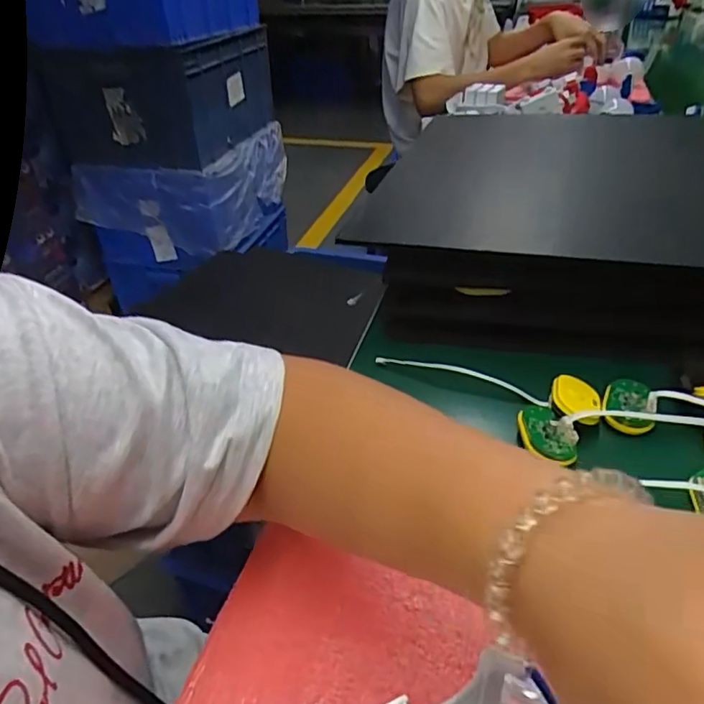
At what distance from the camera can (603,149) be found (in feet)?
3.173

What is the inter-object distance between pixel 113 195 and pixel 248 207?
1.222 feet

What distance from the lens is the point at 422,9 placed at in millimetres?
1302

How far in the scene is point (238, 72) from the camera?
1.571 metres

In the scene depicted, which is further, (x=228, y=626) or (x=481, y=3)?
(x=481, y=3)

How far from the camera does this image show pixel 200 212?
1.491 m

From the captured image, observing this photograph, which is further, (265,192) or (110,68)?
(265,192)

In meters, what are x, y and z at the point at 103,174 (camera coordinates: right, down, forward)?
(-0.656, -0.470, 1.484)

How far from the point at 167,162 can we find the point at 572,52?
98.5 centimetres

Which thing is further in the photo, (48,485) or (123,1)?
(123,1)

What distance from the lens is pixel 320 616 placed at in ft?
0.968

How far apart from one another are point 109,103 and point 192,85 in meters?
0.211

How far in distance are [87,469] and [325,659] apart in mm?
150

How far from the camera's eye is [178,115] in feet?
4.526

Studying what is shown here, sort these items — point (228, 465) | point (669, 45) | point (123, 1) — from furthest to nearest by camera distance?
point (669, 45), point (123, 1), point (228, 465)

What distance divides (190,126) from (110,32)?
0.853ft

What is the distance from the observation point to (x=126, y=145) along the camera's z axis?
145.1 cm

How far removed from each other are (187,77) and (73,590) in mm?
1408

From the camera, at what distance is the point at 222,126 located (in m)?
1.527

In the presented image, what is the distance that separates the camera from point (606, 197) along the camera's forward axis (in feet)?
3.668

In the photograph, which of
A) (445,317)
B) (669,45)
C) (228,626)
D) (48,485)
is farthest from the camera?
(669,45)

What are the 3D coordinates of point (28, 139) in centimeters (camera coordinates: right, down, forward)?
(-86.8, -57.1, 150.6)

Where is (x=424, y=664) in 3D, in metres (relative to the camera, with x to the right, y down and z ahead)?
(0.035, 0.151, 0.271)
